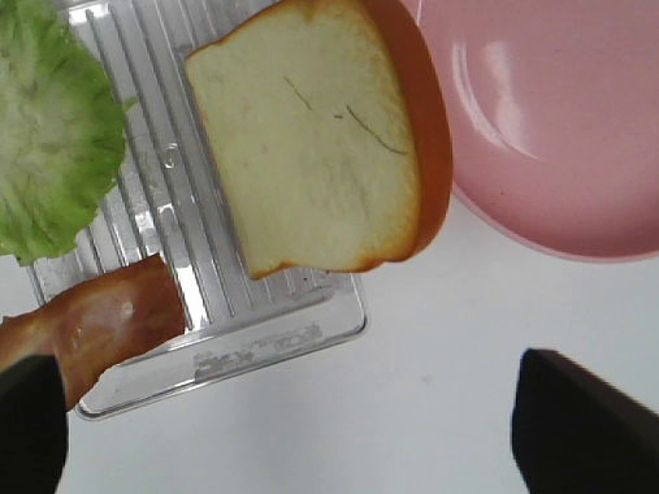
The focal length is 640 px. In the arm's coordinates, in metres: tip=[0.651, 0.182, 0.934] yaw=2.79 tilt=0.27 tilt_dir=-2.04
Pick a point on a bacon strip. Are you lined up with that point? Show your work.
Bacon strip: at (111, 319)
Where the gripper would land: (269, 263)
Error right in the picture ≈ -0.075 m
Error up in the picture ≈ -0.032 m
Picture right, in the arm's axes = (cos(yaw), sin(yaw)) = (cos(2.79), sin(2.79)) = (-0.939, 0.344)
Picture up, in the arm's axes = (-sin(yaw), cos(yaw)) = (-0.344, -0.939)
Move = error right * picture right + error up * picture up = -0.075 * (-0.939, 0.344) + (-0.032) * (-0.344, -0.939) = (0.081, 0.004) m
Target = tip + move = (0.651, 0.182) + (0.081, 0.004) = (0.732, 0.186) m
Distance to move = sqrt(0.081^2 + 0.004^2) = 0.081 m
Lined up (within 0.02 m)? 0.081 >= 0.02, so no
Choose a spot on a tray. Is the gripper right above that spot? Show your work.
Tray: at (142, 4)
Where the gripper would land: (269, 263)
Error right in the picture ≈ -0.062 m
Error up in the picture ≈ 0.119 m
Picture right, in the arm's axes = (cos(yaw), sin(yaw)) = (cos(2.79), sin(2.79)) = (-0.939, 0.344)
Picture up, in the arm's axes = (-sin(yaw), cos(yaw)) = (-0.344, -0.939)
Move = error right * picture right + error up * picture up = -0.062 * (-0.939, 0.344) + 0.119 * (-0.344, -0.939) = (0.017, -0.133) m
Target = tip + move = (0.651, 0.182) + (0.017, -0.133) = (0.668, 0.049) m
Distance to move = sqrt(0.017^2 + (-0.133)^2) = 0.134 m
Lined up (within 0.02 m)? 0.134 >= 0.02, so no
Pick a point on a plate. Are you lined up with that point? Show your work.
Plate: at (569, 48)
Where the gripper would land: (269, 263)
Error right in the picture ≈ 0.150 m
Error up in the picture ≈ 0.103 m
Picture right, in the arm's axes = (cos(yaw), sin(yaw)) = (cos(2.79), sin(2.79)) = (-0.939, 0.344)
Picture up, in the arm's axes = (-sin(yaw), cos(yaw)) = (-0.344, -0.939)
Move = error right * picture right + error up * picture up = 0.150 * (-0.939, 0.344) + 0.103 * (-0.344, -0.939) = (-0.176, -0.045) m
Target = tip + move = (0.651, 0.182) + (-0.176, -0.045) = (0.475, 0.137) m
Distance to move = sqrt((-0.176)^2 + (-0.045)^2) = 0.182 m
Lined up (within 0.02 m)? 0.182 >= 0.02, so no
